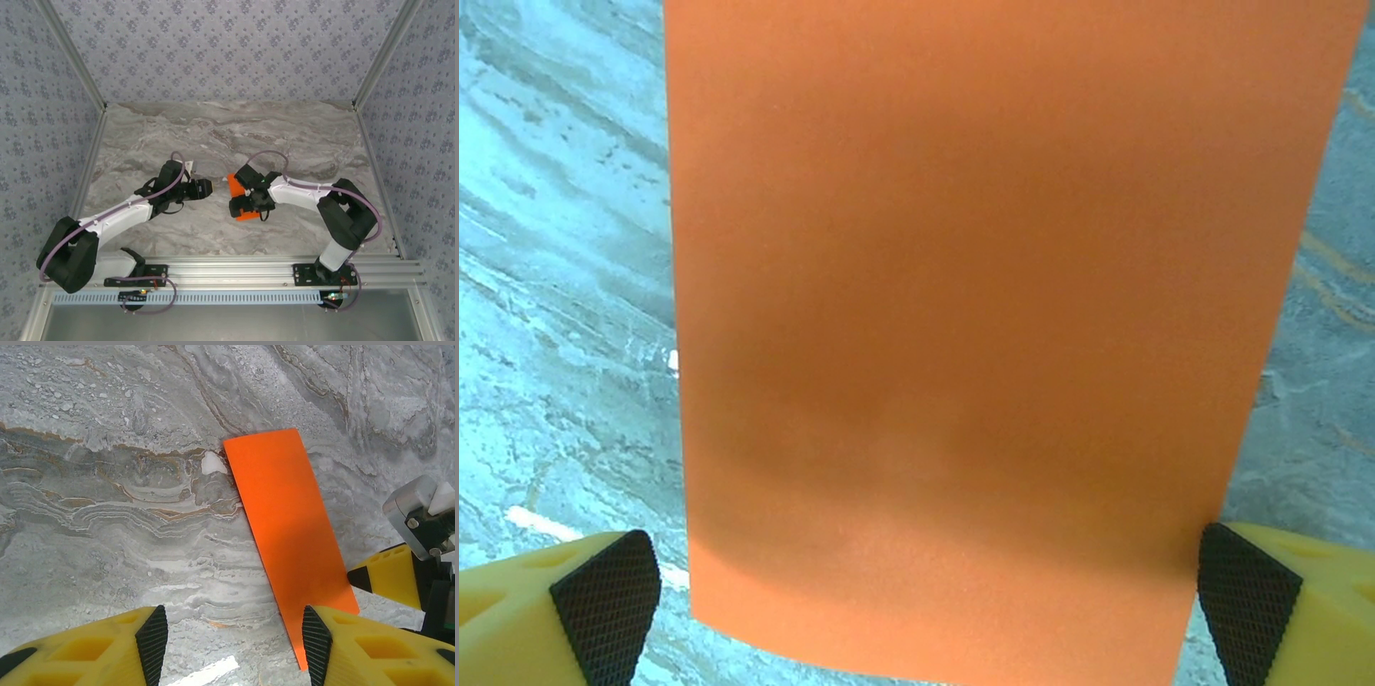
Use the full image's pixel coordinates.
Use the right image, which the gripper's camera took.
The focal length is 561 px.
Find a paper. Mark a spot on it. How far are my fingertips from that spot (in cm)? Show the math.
Where the fingertips would meet: pixel (926, 554), depth ≈ 9.3 cm
Paper: pixel (974, 328), depth ≈ 8.9 cm
Ahead = object depth - fingertip depth = 8.9 - 9.3 = -0.4 cm
Right of the fingertips ≈ 0.8 cm
Down from the fingertips ≈ -3.8 cm
Total distance = sqrt(ahead^2 + right^2 + down^2) = sqrt((-0.4)^2 + 0.8^2 + (-3.8)^2) = 3.9 cm
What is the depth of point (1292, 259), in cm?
7.9
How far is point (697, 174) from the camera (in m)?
0.090
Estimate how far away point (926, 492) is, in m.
0.098
